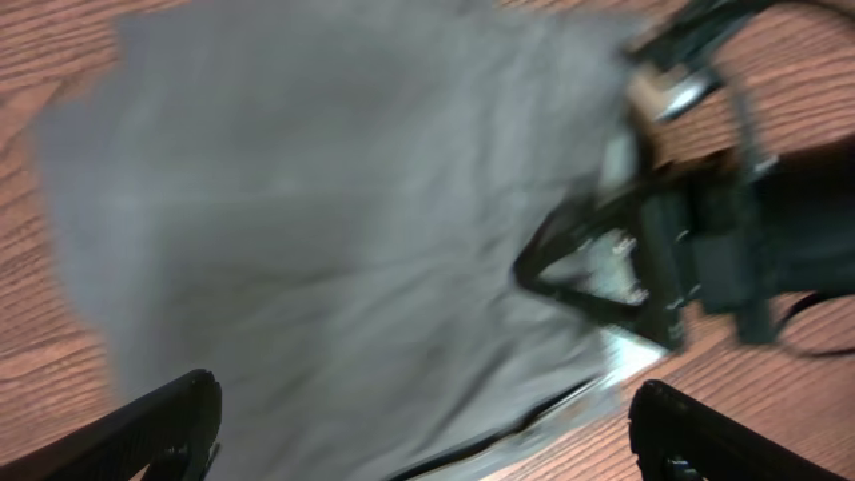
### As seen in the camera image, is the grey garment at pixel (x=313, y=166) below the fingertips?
no

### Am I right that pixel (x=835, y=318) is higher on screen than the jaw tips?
yes

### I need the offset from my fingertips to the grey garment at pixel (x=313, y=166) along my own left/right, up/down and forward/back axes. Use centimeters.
6.5 left / 0.3 up / 16.7 forward

